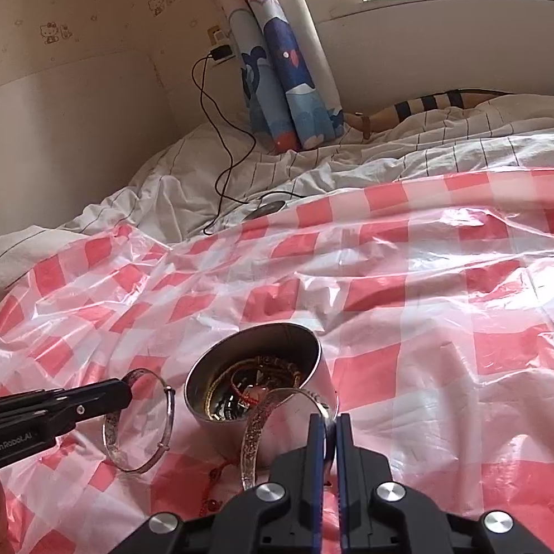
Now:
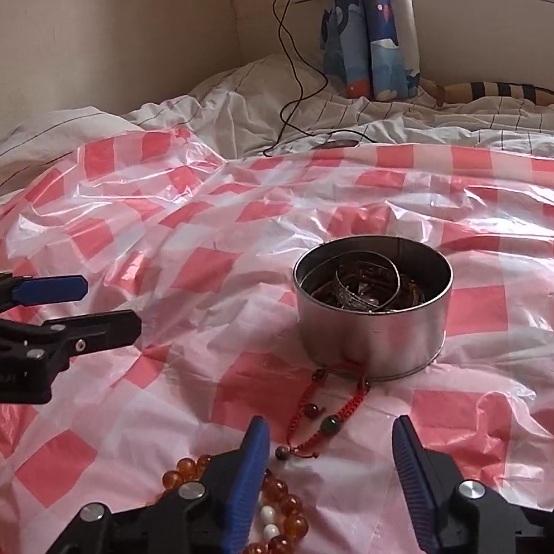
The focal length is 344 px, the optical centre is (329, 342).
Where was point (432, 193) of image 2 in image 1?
[342, 250]
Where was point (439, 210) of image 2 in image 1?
[348, 267]
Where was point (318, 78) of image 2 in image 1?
[246, 141]
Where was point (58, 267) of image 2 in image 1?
[29, 388]
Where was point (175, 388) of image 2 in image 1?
[125, 488]
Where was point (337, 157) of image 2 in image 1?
[263, 225]
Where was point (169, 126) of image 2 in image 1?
[110, 226]
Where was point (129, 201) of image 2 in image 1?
[82, 311]
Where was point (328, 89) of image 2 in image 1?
[257, 149]
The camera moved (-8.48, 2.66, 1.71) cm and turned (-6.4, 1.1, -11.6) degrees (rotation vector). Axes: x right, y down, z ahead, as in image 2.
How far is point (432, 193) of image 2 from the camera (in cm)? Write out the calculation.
In image 1: (342, 250)
Lens distortion: too large to triangulate
Depth ≈ 35.3 cm
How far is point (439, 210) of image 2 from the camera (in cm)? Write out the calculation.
In image 1: (348, 267)
Lens distortion: too large to triangulate
Depth ≈ 33.4 cm
